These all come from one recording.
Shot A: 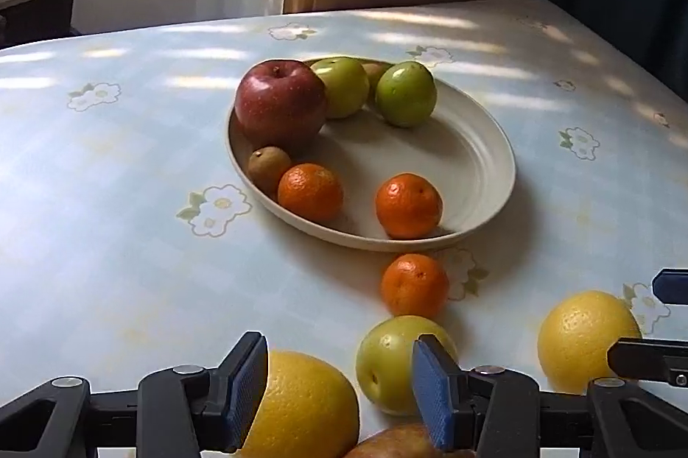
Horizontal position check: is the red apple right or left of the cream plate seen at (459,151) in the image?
left
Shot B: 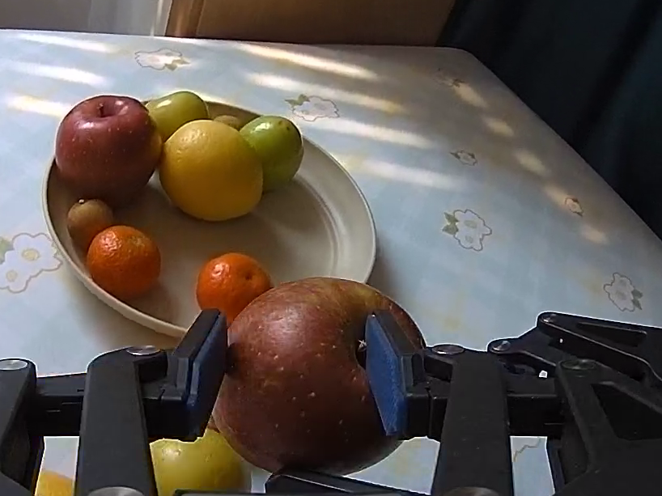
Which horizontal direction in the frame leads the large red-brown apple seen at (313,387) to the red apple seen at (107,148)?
left
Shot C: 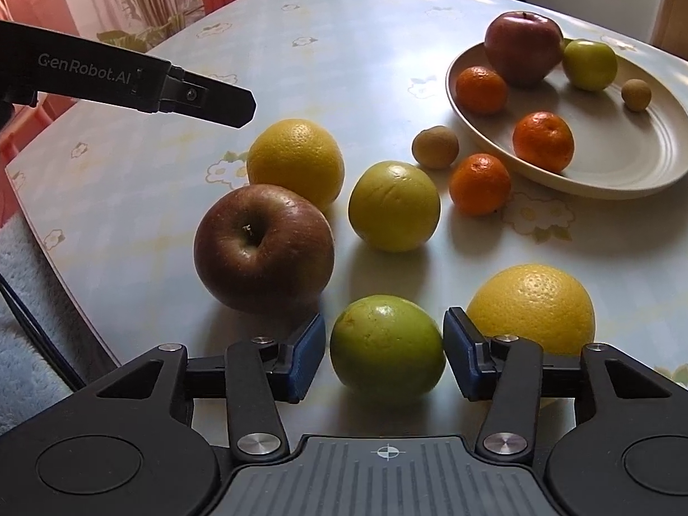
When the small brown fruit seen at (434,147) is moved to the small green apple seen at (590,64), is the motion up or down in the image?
up
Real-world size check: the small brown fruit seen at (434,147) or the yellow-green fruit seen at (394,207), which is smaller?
small brown fruit
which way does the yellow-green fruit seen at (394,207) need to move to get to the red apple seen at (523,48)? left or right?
right
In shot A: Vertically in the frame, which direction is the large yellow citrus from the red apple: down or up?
down
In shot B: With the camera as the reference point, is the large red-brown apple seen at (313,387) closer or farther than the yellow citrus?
closer
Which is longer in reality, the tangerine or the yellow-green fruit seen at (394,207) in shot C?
yellow-green fruit
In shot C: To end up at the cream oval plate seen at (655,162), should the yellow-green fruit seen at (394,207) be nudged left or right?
right
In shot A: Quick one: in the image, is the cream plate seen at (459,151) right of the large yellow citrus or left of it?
right
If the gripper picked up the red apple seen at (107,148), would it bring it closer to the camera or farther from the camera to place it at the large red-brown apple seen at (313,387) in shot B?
closer
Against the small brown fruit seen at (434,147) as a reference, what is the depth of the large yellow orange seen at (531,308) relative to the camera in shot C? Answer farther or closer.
closer
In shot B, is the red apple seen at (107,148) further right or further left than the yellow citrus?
left
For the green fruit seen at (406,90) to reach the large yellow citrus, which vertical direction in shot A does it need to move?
down
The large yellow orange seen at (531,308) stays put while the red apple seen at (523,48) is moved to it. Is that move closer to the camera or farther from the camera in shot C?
closer
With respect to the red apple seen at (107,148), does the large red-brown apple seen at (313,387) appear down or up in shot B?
down
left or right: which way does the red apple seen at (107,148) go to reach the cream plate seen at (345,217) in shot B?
right
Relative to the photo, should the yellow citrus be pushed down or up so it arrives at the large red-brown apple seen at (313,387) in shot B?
down
